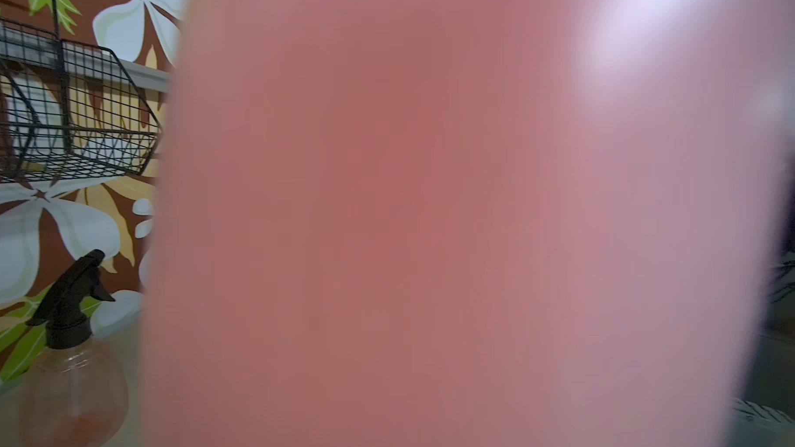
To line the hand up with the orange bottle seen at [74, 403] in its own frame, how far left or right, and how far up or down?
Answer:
left 31.0cm, then down 19.0cm
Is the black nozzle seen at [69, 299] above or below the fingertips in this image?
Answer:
above
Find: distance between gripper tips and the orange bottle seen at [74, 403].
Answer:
38.8cm
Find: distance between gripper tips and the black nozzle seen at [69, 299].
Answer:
36.2cm
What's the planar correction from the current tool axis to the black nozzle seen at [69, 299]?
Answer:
left 30.3cm, then down 9.3cm
